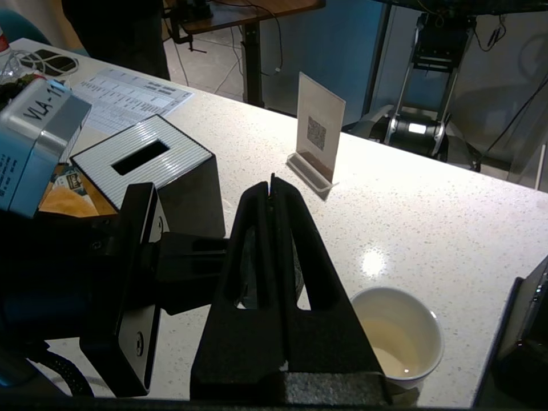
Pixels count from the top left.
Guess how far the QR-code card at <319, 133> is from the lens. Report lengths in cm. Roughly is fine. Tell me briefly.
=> Maybe 58 cm.
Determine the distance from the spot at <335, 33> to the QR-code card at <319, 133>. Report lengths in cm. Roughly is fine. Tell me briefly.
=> Close to 130 cm.
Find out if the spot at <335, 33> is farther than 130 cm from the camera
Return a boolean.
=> True
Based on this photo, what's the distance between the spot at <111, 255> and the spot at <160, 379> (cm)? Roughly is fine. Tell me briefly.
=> Somewhere around 31 cm.
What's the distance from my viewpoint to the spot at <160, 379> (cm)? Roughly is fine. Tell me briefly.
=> 41 cm or so.
